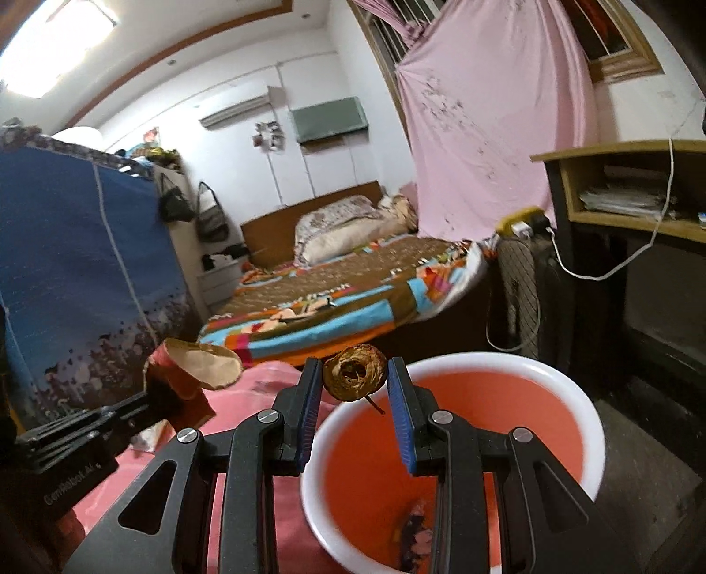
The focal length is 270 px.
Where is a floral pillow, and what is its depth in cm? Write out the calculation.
Position in the image: (339, 212)
Endpoints: (294, 247), (369, 200)
Size in the image = sqrt((369 - 294)^2 + (247 - 200)^2) = 89 px
Real size: about 74.1 cm
Depth = focal length * real size / size in the image = 270 * 74.1 / 89 = 224.8 cm
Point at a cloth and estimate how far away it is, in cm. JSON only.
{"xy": [496, 86], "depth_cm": 74.2}
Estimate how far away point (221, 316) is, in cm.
123.5
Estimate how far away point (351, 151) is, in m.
2.509
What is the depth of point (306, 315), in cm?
79.9
